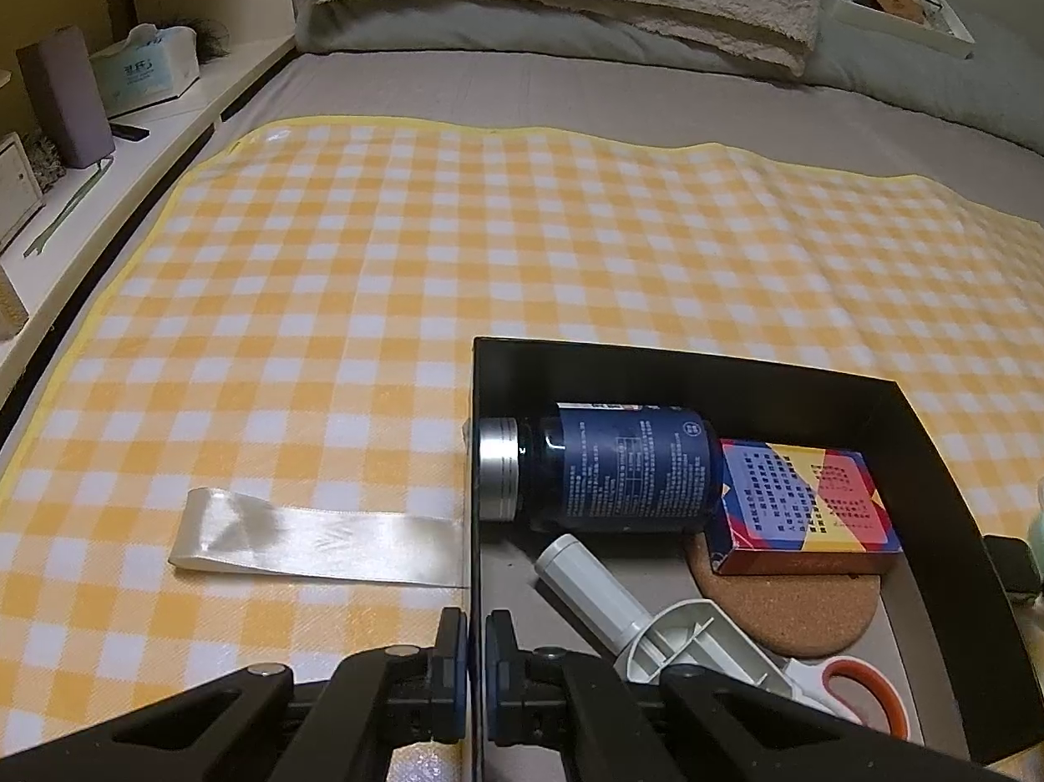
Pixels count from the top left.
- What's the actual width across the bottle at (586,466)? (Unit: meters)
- Approximately 0.047 metres.
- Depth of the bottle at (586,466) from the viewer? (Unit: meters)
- Roughly 0.219 metres.
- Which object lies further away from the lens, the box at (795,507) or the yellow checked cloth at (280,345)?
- The yellow checked cloth is more distant.
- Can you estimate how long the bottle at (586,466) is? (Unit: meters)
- I'd say 0.090 metres.
